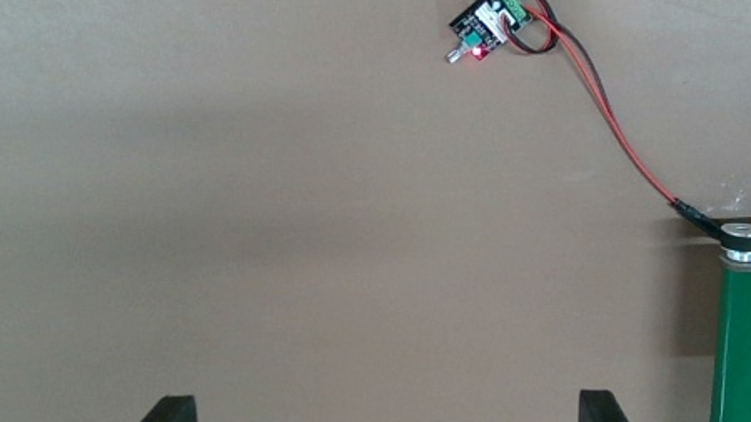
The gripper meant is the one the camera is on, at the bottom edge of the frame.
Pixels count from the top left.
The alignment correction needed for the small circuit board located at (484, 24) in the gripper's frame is 4.7 centimeters right and 13.6 centimeters up.
